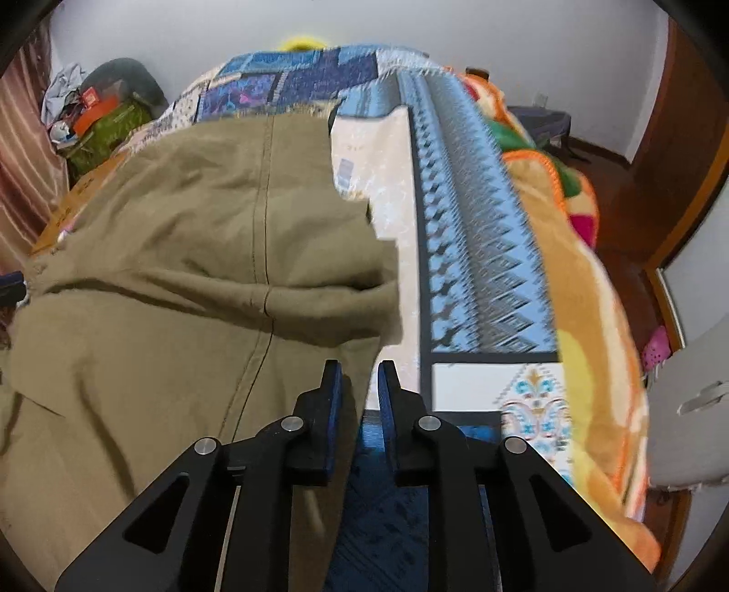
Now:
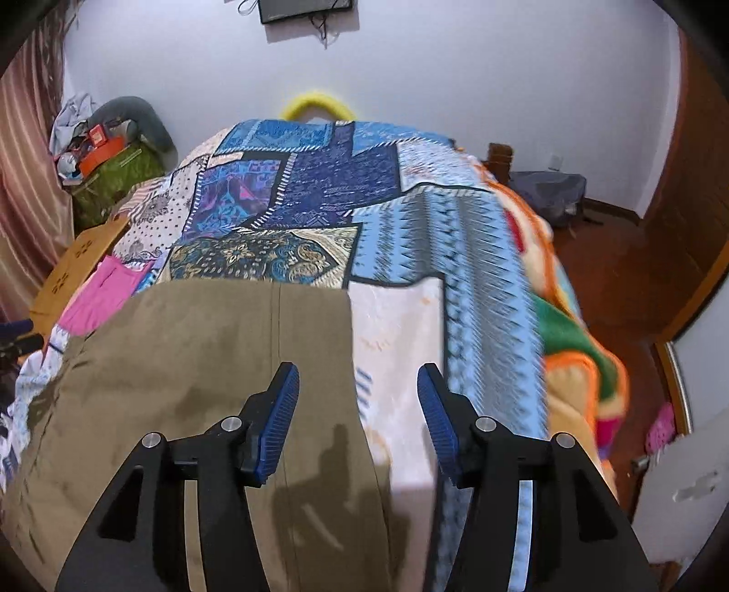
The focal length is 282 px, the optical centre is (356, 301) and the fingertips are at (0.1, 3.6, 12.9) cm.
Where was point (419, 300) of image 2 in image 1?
[391, 120]
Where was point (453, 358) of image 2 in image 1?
[421, 149]
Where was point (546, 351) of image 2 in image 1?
[503, 148]
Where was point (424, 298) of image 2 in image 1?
[394, 117]
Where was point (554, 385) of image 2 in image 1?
[517, 172]
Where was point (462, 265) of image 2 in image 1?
[426, 104]
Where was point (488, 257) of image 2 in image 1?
[448, 100]
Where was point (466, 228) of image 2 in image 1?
[429, 87]
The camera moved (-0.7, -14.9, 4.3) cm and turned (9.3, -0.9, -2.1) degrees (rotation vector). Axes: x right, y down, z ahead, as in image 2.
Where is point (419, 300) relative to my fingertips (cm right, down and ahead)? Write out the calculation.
Match in image 1: (391, 120)
Lens distortion: too large to triangulate
Depth ≈ 24.2 cm
Right of the camera = (x - centre x) * depth / focal length = (419 - 356) * 24.2 / 282 = 5.4 cm
Down from the camera = (y - centre y) * depth / focal length = (300 - 301) * 24.2 / 282 = -0.1 cm
From the fingertips = (right, down, depth) - fingertips = (5.4, -0.1, 24.2) - (0.1, 3.6, 12.9) = (5.3, -3.7, 11.3) cm
Between the fingers? no
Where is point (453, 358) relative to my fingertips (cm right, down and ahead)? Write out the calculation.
Match in image 1: (421, 149)
Lens distortion: too large to triangulate
Depth ≈ 21.0 cm
Right of the camera ≈ 7.6 cm
Down from the camera ≈ 4.5 cm
From the fingertips = (right, down, depth) - fingertips = (7.6, 4.5, 21.0) - (0.1, 3.6, 12.9) = (7.5, 0.9, 8.1) cm
Between the fingers? no
